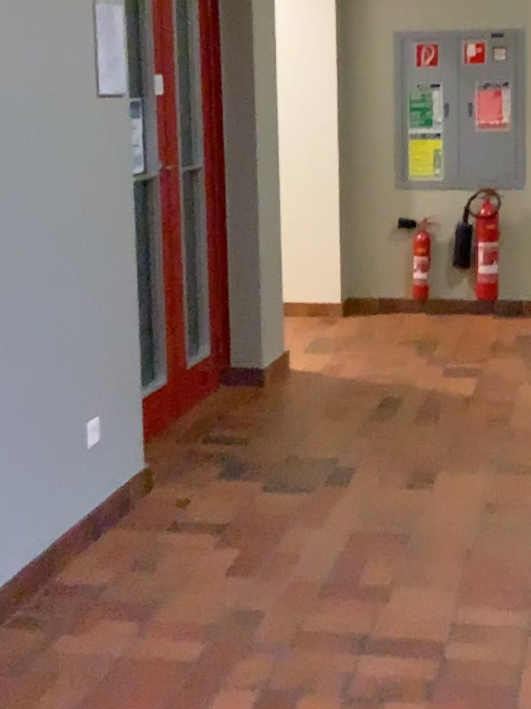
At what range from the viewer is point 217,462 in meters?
4.73

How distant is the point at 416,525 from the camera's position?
3.97m

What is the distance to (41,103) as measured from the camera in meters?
3.48

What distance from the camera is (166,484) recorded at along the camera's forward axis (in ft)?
14.6

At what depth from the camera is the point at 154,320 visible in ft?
15.3

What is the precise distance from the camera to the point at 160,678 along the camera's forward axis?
3034mm
